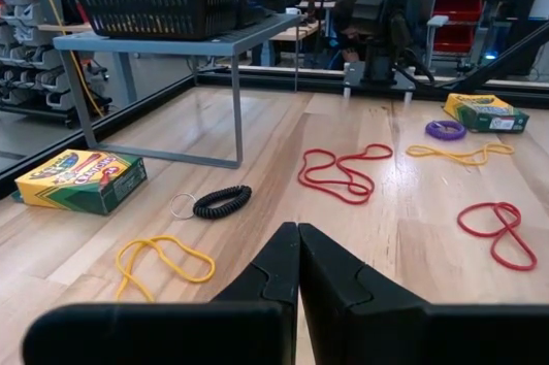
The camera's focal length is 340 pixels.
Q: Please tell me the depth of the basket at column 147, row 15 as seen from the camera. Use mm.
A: 320 millimetres.
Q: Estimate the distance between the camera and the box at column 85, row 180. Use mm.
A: Roughly 313 millimetres.
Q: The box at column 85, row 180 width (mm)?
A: It's about 105 millimetres across.
